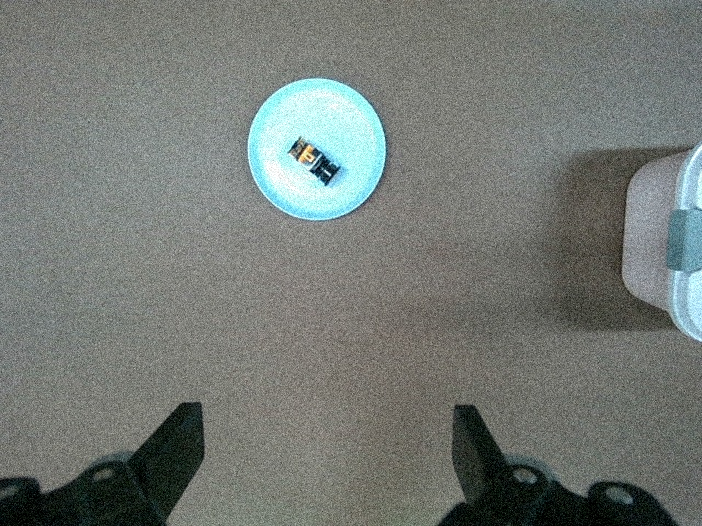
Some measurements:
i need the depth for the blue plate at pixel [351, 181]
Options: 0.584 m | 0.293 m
0.584 m
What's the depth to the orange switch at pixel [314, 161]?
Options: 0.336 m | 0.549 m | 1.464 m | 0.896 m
0.549 m
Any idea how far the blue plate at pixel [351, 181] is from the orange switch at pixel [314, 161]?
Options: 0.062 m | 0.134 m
0.062 m
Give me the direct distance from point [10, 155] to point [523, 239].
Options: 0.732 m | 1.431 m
0.732 m
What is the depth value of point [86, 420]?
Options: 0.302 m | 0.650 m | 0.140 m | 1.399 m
0.650 m
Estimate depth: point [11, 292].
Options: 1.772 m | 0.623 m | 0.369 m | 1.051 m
0.623 m
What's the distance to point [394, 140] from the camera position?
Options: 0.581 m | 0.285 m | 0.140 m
0.581 m
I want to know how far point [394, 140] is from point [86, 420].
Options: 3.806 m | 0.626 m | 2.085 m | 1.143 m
0.626 m
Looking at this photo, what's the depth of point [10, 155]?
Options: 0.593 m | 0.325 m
0.593 m
